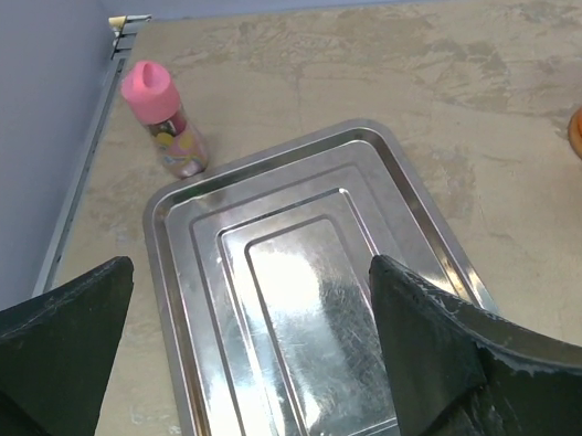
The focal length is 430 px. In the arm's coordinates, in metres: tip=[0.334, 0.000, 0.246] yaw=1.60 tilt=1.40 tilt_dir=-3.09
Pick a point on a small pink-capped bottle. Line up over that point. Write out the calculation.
Small pink-capped bottle: pixel (149, 91)
Spot straight below the gripper: (306, 377)
Gap right in the image: about -0.103 m
Gap up in the image: about 0.194 m
Image right, in the arm's axes = (cos(yaw), sin(yaw)) = (cos(1.60), sin(1.60)) = (-0.029, 1.000)
Image up, in the arm's axes = (-sin(yaw), cos(yaw)) = (-1.000, -0.029)
Move = gap right * image right + gap up * image up = -0.103 * (-0.029, 1.000) + 0.194 * (-1.000, -0.029) = (-0.191, -0.109) m
Goal = tip + move = (0.334, 0.000) + (-0.191, -0.109) = (0.143, -0.109) m
Length of the move = sqrt((-0.191)^2 + (-0.109)^2) = 0.220 m
Lined up before moving (within 0.02 m)? 0.220 >= 0.02, so no
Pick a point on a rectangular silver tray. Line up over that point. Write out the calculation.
Rectangular silver tray: pixel (264, 242)
Spot straight below the gripper: (306, 377)
Gap right in the image: about -0.033 m
Gap up in the image: about 0.118 m
Image right, in the arm's axes = (cos(yaw), sin(yaw)) = (cos(1.60), sin(1.60)) = (-0.029, 1.000)
Image up, in the arm's axes = (-sin(yaw), cos(yaw)) = (-1.000, -0.029)
Move = gap right * image right + gap up * image up = -0.033 * (-0.029, 1.000) + 0.118 * (-1.000, -0.029) = (-0.117, -0.036) m
Goal = tip + move = (0.334, 0.000) + (-0.117, -0.036) = (0.217, -0.036) m
Length of the move = sqrt((-0.117)^2 + (-0.036)^2) = 0.122 m
Lined up before moving (within 0.02 m)? 0.122 >= 0.02, so no
